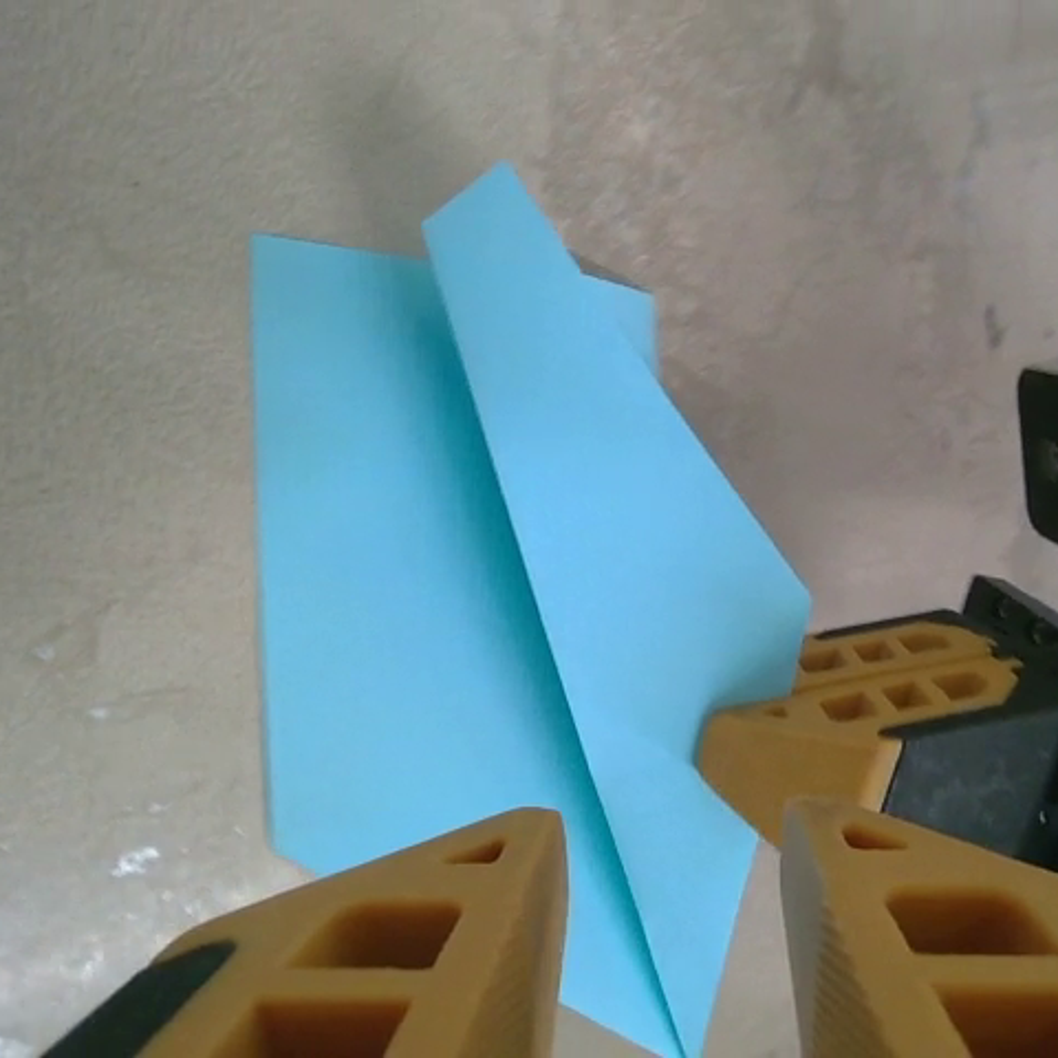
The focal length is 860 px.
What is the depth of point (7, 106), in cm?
10.3
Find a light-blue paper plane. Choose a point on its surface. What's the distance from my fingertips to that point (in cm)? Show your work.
Where the fingertips would meet: pixel (666, 837), depth ≈ 9.4 cm
Light-blue paper plane: pixel (463, 594), depth ≈ 16.9 cm
Ahead = object depth − fingertip depth = 16.9 − 9.4 = 7.5 cm
Right of the fingertips ≈ -3.9 cm
Down from the fingertips ≈ -2.0 cm
Distance = √(ahead² + right² + down²) = √(7.5² + (-3.9)² + (-2.0)²) = 8.7 cm
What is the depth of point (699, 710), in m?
0.174
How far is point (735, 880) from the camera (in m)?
0.187
